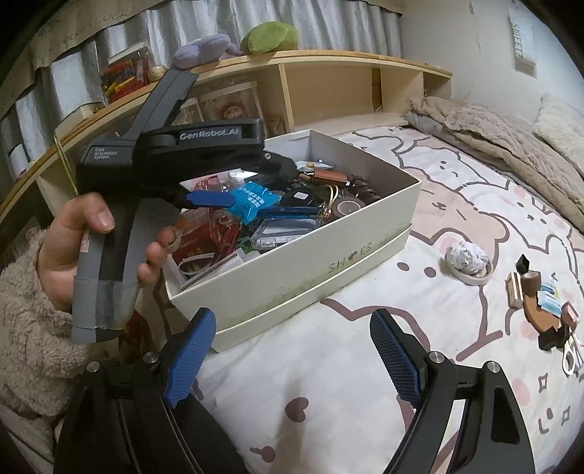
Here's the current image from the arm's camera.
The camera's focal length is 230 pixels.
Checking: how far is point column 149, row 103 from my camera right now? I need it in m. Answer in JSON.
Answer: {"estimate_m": 0.104}
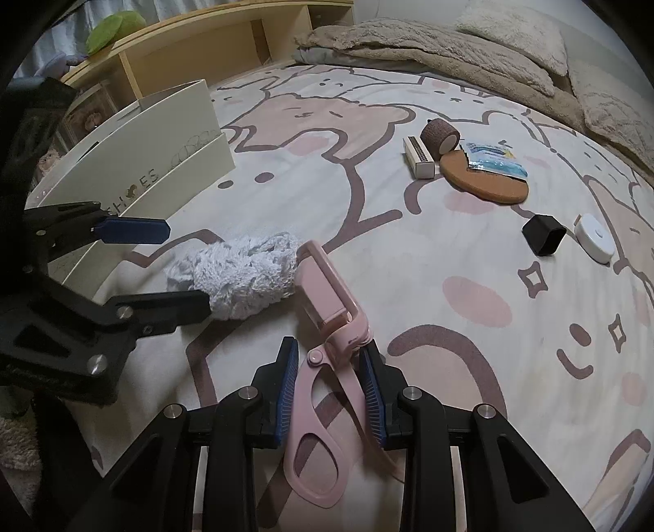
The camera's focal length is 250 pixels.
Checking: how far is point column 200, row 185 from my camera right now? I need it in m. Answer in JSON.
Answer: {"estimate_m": 0.239}
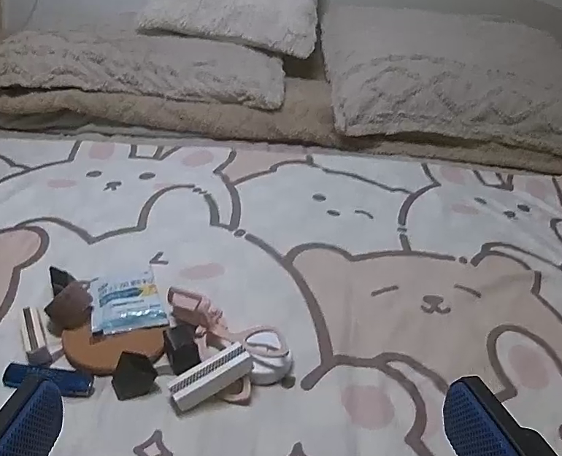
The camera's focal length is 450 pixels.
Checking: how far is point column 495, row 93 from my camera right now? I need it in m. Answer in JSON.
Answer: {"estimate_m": 0.836}
